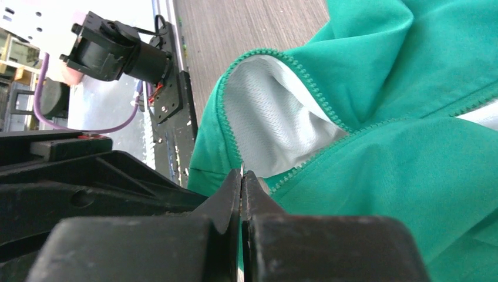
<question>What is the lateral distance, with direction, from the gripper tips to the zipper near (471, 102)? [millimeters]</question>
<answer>137 mm to the right, more or less.</answer>
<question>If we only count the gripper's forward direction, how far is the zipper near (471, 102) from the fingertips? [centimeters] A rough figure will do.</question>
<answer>3 cm.</answer>
